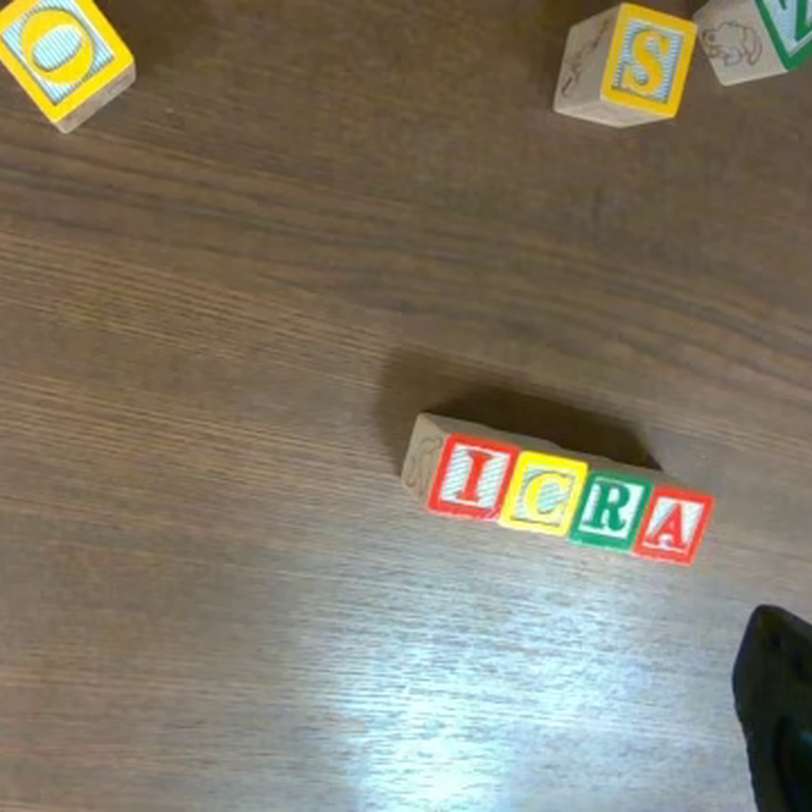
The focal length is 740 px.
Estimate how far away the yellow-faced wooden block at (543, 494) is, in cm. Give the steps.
Physical span ≈ 3.0 cm
Opposite edges: (534, 531), (553, 457)
Span in pixels = √((553 − 534)² + (531 − 457)²) = 76 px
Depth = focal length × physical span ÷ span in pixels = 740 × 3.0 ÷ 76 = 29.2 cm
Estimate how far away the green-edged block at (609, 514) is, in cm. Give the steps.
Physical span ≈ 3.0 cm
Opposite edges: (599, 547), (623, 475)
Span in pixels = √((623 − 599)² + (547 − 475)²) = 76 px
Depth = focal length × physical span ÷ span in pixels = 740 × 3.0 ÷ 76 = 29.2 cm
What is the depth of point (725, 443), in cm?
32.3
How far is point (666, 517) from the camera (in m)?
0.289
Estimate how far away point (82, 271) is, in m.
0.248
